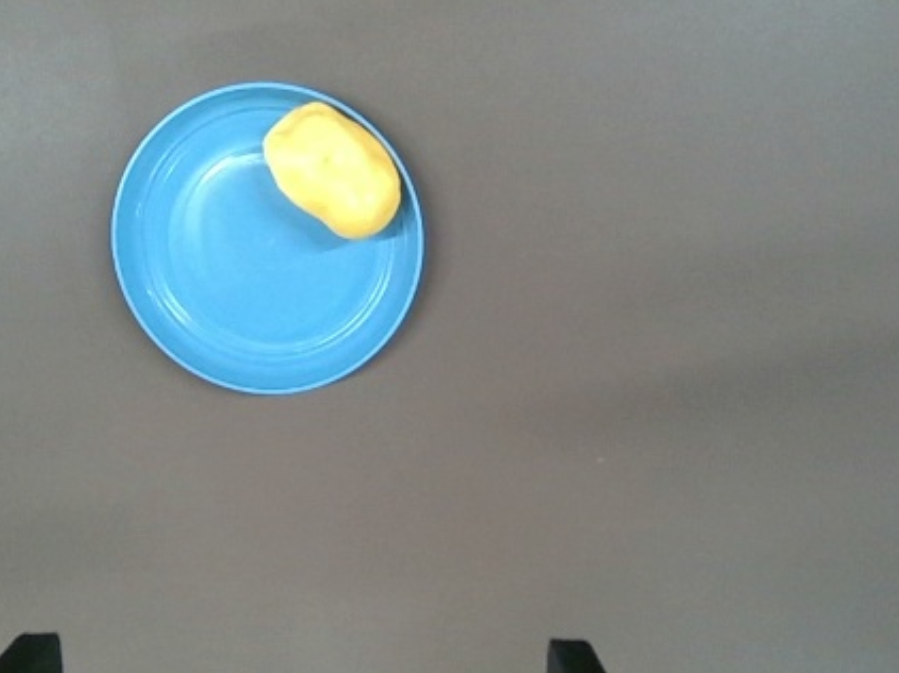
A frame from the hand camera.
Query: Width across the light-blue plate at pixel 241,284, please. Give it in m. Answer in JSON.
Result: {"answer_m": 0.203}
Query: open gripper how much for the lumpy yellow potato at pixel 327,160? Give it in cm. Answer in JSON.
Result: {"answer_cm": 6.0}
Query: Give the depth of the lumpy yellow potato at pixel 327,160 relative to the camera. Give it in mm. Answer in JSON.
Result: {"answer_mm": 485}
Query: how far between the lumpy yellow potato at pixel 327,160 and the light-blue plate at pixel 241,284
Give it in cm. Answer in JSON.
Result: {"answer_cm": 11.3}
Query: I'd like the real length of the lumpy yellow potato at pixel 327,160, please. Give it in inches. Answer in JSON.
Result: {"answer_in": 3.4}
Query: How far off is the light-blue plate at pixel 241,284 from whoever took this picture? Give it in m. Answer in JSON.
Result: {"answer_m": 0.554}
